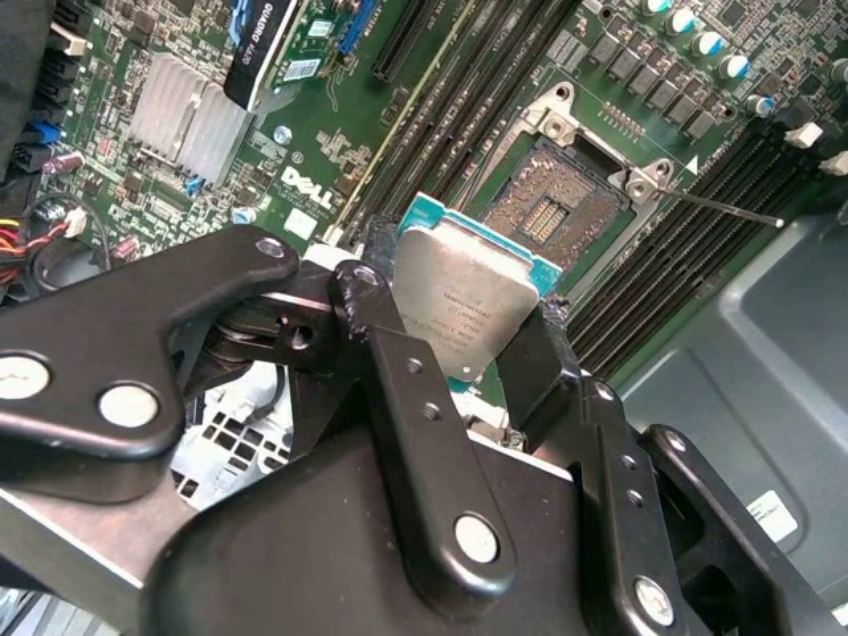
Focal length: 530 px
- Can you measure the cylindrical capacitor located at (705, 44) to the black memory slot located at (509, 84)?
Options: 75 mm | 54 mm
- 75 mm
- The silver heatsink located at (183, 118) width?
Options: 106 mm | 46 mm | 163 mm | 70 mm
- 46 mm
